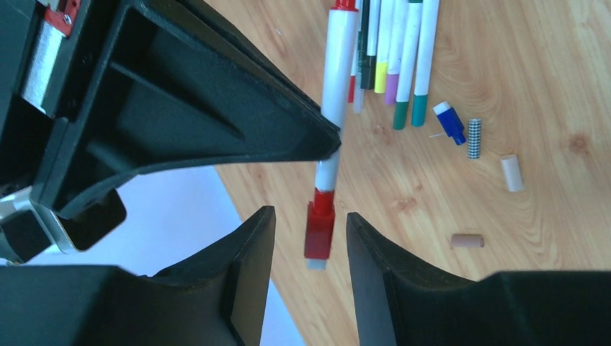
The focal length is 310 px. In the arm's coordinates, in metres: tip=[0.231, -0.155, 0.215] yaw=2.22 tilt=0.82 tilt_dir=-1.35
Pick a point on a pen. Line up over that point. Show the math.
Pen: at (339, 65)
Where the gripper would land: (472, 111)
Offset right in the picture: about 0.010 m, ignoring height (the point only appears left of the landing spot because of the viewpoint)
Offset up in the picture: about 0.070 m
Picture right, in the arm's axes = (cos(yaw), sin(yaw)) = (cos(2.22), sin(2.22)) = (-0.605, 0.797)
Picture up, in the arm's axes = (-sin(yaw), cos(yaw)) = (-0.797, -0.605)
Move = offset right * picture right + offset up * picture up = 0.010 * (-0.605, 0.797) + 0.070 * (-0.797, -0.605) = (-0.062, -0.034) m
New position = tip + move = (0.231, -0.155) + (-0.062, -0.034) = (0.169, -0.189) m
Length of the move = sqrt((-0.062)^2 + (-0.034)^2) = 0.071 m
Already lined up (within 0.02 m)? 0.071 >= 0.02, so no
